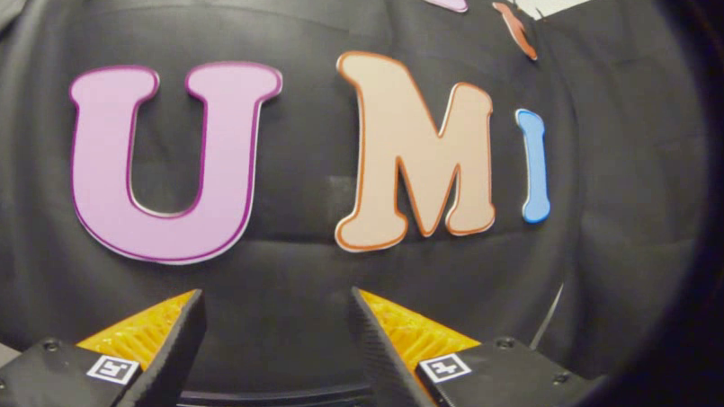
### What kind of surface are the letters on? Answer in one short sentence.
The letters are on a black, slightly wrinkled sheet that looks like fabric.

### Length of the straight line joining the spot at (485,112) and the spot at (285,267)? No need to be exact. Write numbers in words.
Forty-seven centimetres

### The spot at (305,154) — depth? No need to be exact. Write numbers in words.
Thirty-eight centimetres

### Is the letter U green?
No, it's pinkish purple.

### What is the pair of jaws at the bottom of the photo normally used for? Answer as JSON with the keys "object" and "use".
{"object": "gripper jaws", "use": "grasping and holding objects"}

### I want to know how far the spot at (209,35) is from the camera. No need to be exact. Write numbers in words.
Thirty-two centimetres

